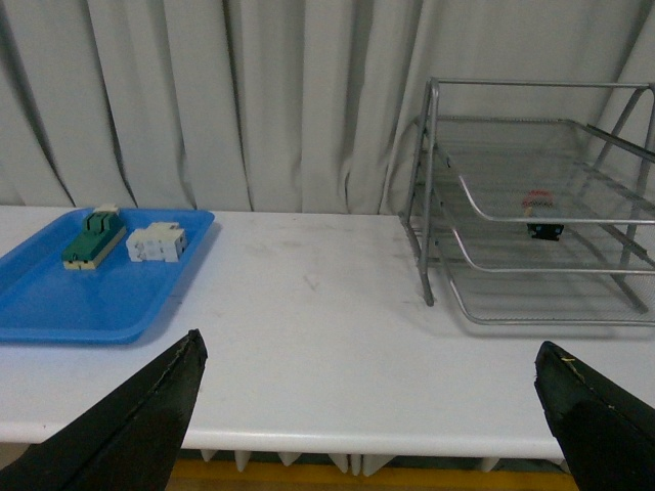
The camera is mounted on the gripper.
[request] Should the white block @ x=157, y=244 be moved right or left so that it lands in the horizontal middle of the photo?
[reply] right
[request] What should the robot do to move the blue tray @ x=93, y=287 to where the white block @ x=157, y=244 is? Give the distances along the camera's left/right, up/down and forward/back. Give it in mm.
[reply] 72 mm right, 59 mm up and 38 mm forward
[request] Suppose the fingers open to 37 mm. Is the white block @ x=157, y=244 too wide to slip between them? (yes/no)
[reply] yes
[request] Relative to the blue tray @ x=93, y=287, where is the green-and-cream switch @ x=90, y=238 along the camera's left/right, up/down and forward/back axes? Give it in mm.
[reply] 35 mm left, 69 mm up and 52 mm forward
